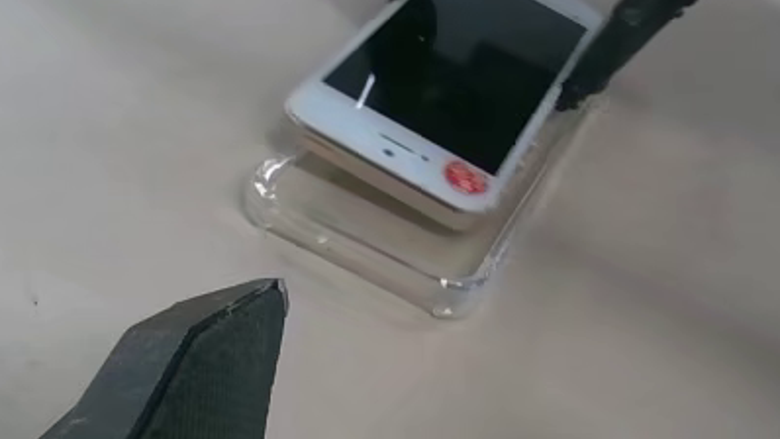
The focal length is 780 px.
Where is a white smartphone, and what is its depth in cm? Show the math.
Location: (434, 104)
Endpoints: (362, 30), (539, 128)
Size in pixels = sqrt((539 - 362)**2 + (128 - 30)**2) = 202 px
Real size ~ 5.6 cm
Distance from the camera = focal length * real size / size in pixels = 780 * 5.6 / 202 = 21.6 cm
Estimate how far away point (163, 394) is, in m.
0.07
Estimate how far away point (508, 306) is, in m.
0.17
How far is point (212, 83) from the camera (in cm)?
19.5
